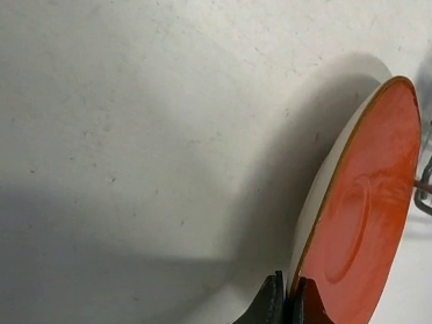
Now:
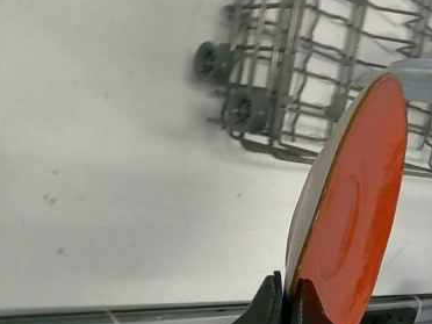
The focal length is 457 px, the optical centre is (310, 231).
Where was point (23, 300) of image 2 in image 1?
out of view
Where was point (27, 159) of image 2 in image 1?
[175, 273]
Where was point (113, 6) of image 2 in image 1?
out of view
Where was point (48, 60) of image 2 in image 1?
[269, 65]
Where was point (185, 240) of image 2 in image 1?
out of view
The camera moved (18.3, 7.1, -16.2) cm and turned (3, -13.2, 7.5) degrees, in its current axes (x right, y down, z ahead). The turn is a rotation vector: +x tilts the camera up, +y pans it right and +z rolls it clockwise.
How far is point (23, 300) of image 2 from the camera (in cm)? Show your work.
Match in image 1: out of view, so can't triangulate
Depth ≈ 32.7 cm
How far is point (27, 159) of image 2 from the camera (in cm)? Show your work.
Match in image 1: (175, 273)
Lens distortion: small
Without the rotation = (175, 273) rotated by (-3, 13.2, -7.5) degrees = (291, 305)
Shift in x = 291 - 27 = 264 px
Pixels from centre = 291 - 310 = -19 px
Depth = (focal length × move right - pixels from centre × move ahead) / shift = (457 × 18.3 - (-19) × (-16.2)) / 264 = (8363.1 - 307.8) / 264 = 8055.3 / 264 = 30.5 cm
